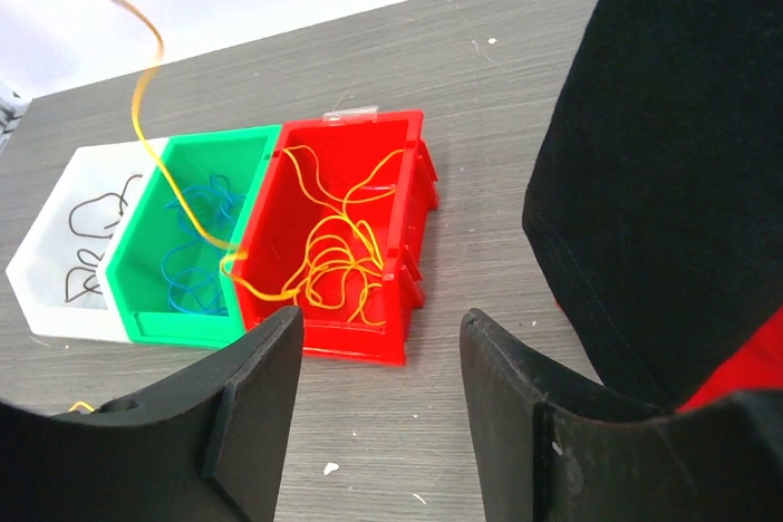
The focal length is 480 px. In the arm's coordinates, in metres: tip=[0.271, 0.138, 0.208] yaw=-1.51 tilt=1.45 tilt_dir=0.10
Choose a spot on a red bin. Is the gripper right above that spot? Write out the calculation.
Red bin: at (353, 142)
Going straight down, the gripper lands at: (483, 445)
Gap right in the picture ≈ -0.069 m
Gap up in the picture ≈ 0.225 m
Picture right, in the arm's axes = (cos(yaw), sin(yaw)) = (cos(-1.51), sin(-1.51)) = (0.061, -0.998)
Picture up, in the arm's axes = (-sin(yaw), cos(yaw)) = (0.998, 0.061)
Move = gap right × picture right + gap up × picture up = -0.069 × (0.061, -0.998) + 0.225 × (0.998, 0.061) = (0.220, 0.083) m
New position = tip + move = (0.271, 0.138) + (0.220, 0.083) = (0.491, 0.221) m
Distance to move = √(0.220² + 0.083²) = 0.235 m
Lined up (within 0.02 m)? 0.235 ≥ 0.02, so no
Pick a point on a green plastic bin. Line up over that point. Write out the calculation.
Green plastic bin: at (231, 154)
Going straight down, the gripper lands at: (483, 445)
Gap right in the picture ≈ -0.186 m
Gap up in the picture ≈ 0.248 m
Picture right, in the arm's axes = (cos(yaw), sin(yaw)) = (cos(-1.51), sin(-1.51)) = (0.061, -0.998)
Picture up, in the arm's axes = (-sin(yaw), cos(yaw)) = (0.998, 0.061)
Move = gap right × picture right + gap up × picture up = -0.186 × (0.061, -0.998) + 0.248 × (0.998, 0.061) = (0.236, 0.201) m
New position = tip + move = (0.271, 0.138) + (0.236, 0.201) = (0.507, 0.339) m
Distance to move = √(0.236² + 0.201²) = 0.310 m
Lined up already (within 0.02 m)? 0.310 ≥ 0.02, so no
